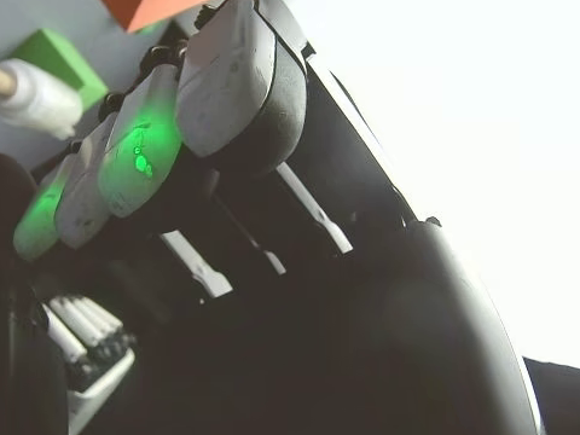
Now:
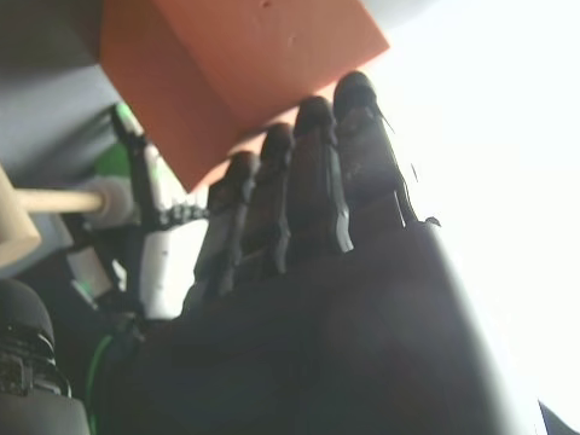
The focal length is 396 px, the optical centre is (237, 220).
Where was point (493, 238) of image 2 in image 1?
[411, 171]
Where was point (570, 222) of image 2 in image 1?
[477, 146]
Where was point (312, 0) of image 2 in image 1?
out of view
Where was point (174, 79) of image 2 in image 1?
out of view
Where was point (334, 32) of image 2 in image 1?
out of view
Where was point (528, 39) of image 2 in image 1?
out of view
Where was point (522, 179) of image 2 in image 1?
[434, 107]
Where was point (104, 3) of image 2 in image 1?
out of view
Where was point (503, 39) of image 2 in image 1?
out of view
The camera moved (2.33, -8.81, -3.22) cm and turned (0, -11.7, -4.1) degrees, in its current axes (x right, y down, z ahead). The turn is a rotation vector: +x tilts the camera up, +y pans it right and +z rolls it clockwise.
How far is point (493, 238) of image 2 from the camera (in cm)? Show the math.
In image 1: (411, 171)
Lens distortion: small
Corrected for the turn = (411, 171) rotated by (0, 11.7, 4.1) degrees = (522, 182)
Disparity in y = 182 − 238 = -56 px
Pixels from centre = 182 − 220 = -38 px
Depth = (focal length × move down − pixels from centre × move ahead) / disparity = (396 × (-8.81) − (-38) × (-3.22)) / (-56) = (-3488.76 − 122.36) / (-56) = -3611.12 / (-56) = 64.5 cm
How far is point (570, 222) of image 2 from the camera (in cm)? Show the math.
In image 1: (477, 146)
Lens distortion: small
Corrected for the turn = (477, 146) rotated by (0, 11.7, 4.1) degrees = (611, 157)
Disparity in y = 157 − 222 = -65 px
Pixels from centre = 157 − 220 = -63 px
Depth = (focal length × move down − pixels from centre × move ahead) / disparity = (396 × (-8.81) − (-63) × (-3.22)) / (-65) = (-3488.76 − 202.86) / (-65) = -3691.62 / (-65) = 56.8 cm
